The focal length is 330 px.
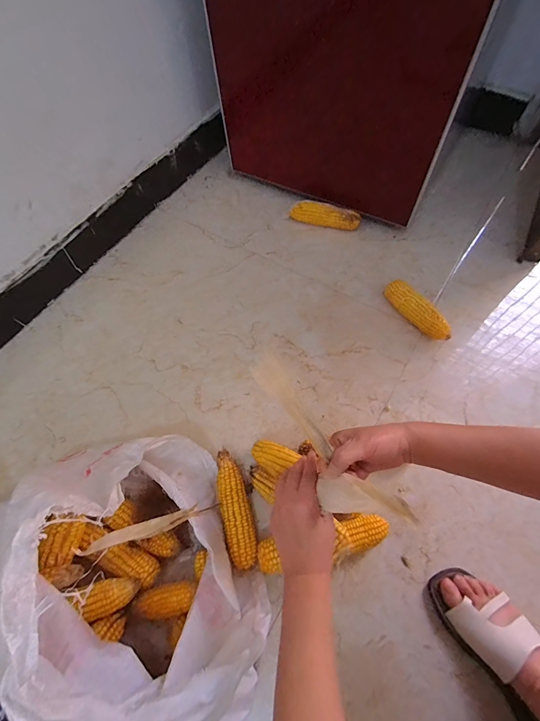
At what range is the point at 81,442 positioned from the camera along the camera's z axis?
0.65 m

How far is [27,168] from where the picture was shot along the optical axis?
2.151 feet

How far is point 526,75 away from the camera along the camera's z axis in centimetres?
87.4

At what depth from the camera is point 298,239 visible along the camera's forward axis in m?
0.86

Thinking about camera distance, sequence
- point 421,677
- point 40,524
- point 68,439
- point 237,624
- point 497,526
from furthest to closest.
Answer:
point 68,439 > point 497,526 > point 421,677 > point 237,624 > point 40,524

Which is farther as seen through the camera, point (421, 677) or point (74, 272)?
point (74, 272)

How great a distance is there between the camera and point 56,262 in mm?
775

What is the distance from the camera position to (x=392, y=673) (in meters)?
0.47

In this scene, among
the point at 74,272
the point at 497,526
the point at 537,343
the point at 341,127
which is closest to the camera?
the point at 497,526

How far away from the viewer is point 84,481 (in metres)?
0.49

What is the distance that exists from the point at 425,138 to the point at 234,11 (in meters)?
0.47

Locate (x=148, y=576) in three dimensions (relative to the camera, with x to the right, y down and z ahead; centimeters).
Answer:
(-18.7, 33.4, 50.7)

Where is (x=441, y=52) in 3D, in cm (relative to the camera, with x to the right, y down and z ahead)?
(28.4, -51.0, 54.3)

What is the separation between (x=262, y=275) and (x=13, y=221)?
53.0cm

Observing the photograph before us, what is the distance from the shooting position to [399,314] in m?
0.75

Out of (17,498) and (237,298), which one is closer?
(17,498)

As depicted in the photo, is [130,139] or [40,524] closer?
[40,524]

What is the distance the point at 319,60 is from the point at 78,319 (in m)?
0.78

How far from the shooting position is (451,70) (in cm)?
54.5

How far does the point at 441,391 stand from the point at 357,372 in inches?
6.65

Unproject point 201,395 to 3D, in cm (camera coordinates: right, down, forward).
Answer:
(-14.4, 7.2, 68.5)

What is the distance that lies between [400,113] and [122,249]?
0.72 meters

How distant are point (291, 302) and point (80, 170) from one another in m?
0.56
